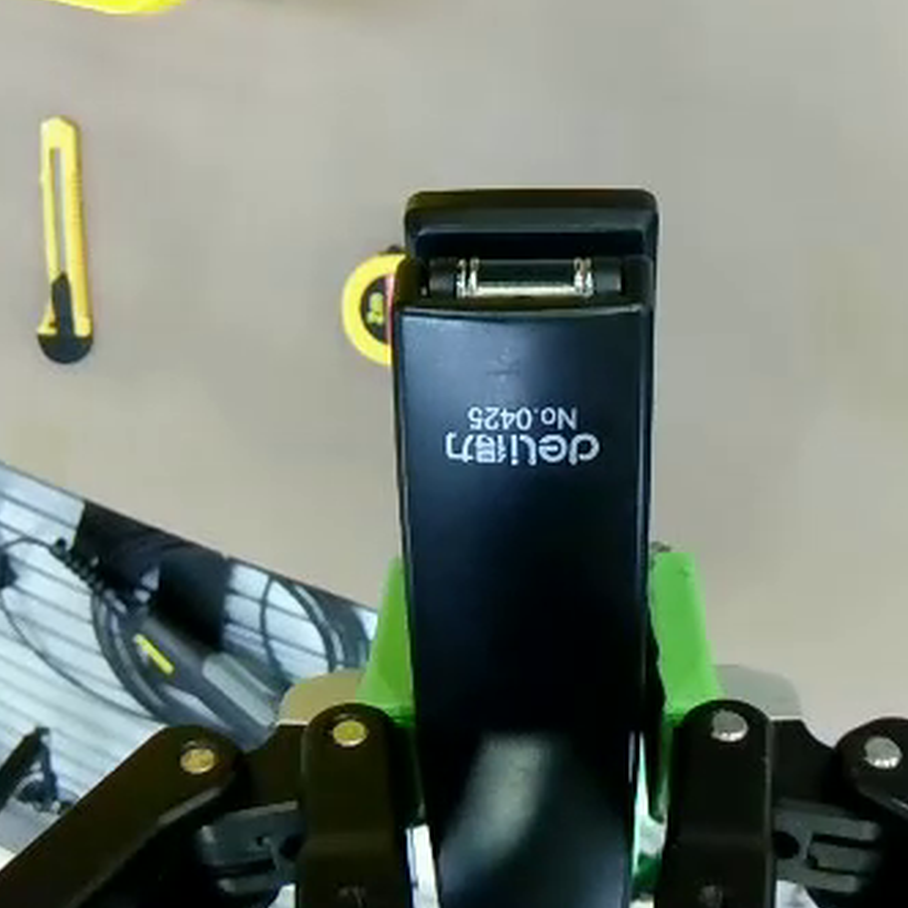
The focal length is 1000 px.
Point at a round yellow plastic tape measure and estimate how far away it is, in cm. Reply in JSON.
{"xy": [362, 315], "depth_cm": 51.3}
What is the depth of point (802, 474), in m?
0.525
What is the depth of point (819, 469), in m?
0.523
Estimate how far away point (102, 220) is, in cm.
53.7
